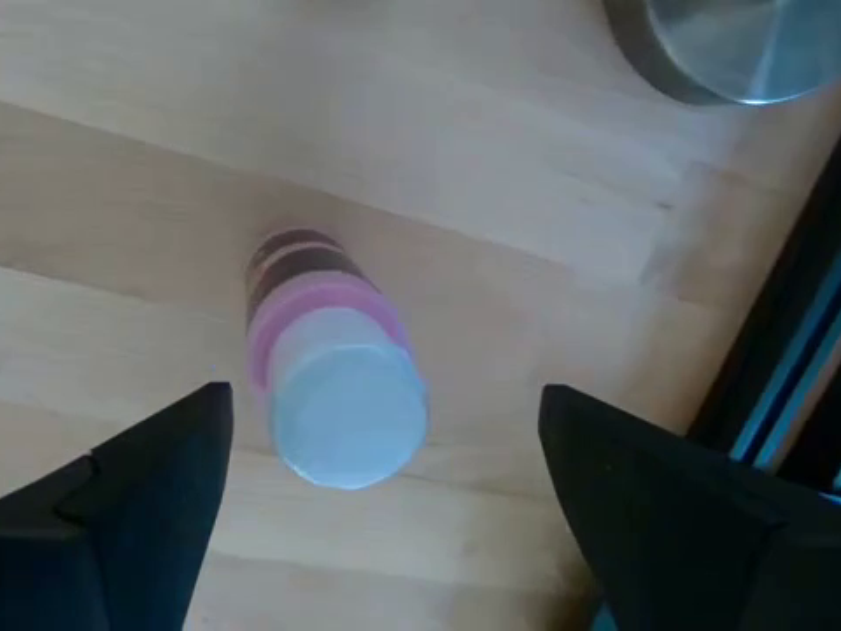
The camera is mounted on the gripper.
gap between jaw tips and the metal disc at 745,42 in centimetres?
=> 15.8 centimeters.
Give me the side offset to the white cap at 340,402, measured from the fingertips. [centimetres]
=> 1.0 centimeters left.
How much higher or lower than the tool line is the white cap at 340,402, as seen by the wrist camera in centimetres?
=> 1.0 centimeters up.
